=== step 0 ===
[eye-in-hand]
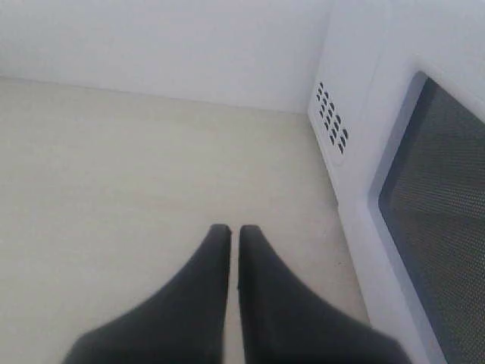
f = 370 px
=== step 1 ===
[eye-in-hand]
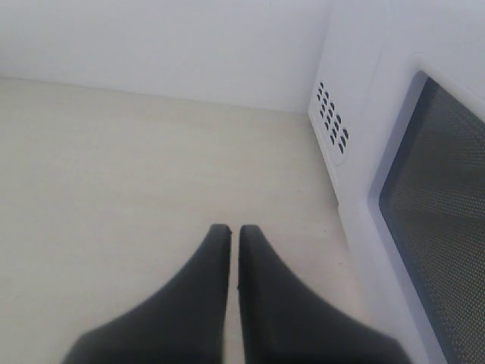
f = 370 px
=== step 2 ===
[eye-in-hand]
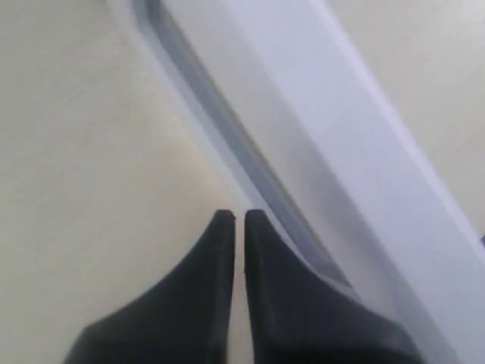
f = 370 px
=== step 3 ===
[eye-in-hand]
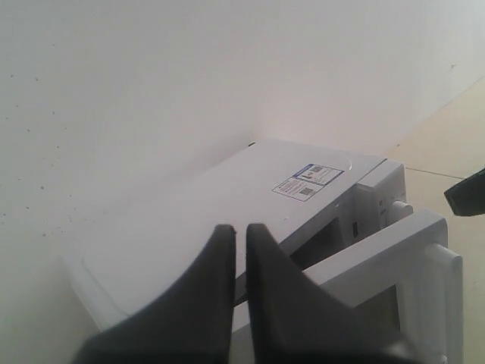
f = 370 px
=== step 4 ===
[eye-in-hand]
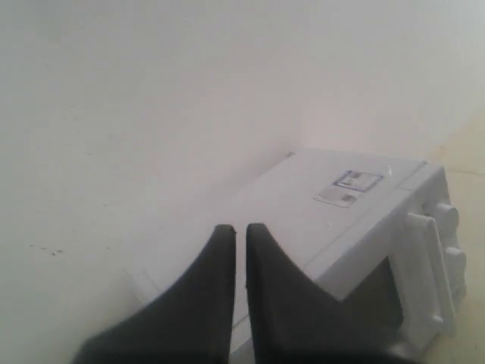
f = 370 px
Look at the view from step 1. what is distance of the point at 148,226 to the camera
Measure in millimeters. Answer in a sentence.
I'd say 394 millimeters.
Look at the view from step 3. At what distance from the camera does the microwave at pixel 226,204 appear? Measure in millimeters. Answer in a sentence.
It's about 575 millimeters away.
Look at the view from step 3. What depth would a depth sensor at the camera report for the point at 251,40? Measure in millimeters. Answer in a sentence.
That's 741 millimeters.
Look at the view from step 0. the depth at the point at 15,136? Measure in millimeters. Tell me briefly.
Around 518 millimeters.
